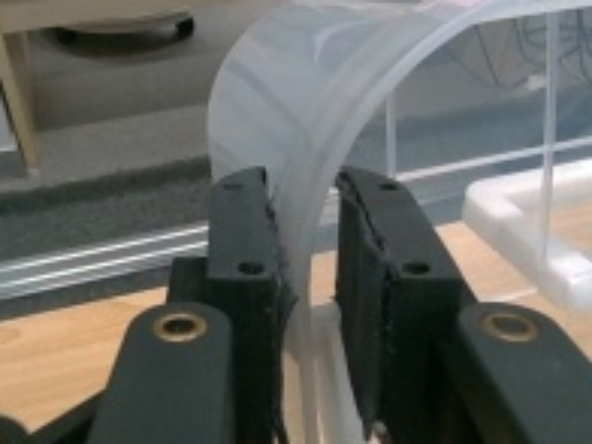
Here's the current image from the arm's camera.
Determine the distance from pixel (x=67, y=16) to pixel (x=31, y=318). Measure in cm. 96 centimeters
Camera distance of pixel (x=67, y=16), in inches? 47 inches
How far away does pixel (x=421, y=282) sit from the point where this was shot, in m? 0.08 meters
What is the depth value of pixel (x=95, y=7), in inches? 47 inches
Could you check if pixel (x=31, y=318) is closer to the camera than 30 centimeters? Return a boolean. False
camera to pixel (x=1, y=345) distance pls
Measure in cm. 36 centimeters
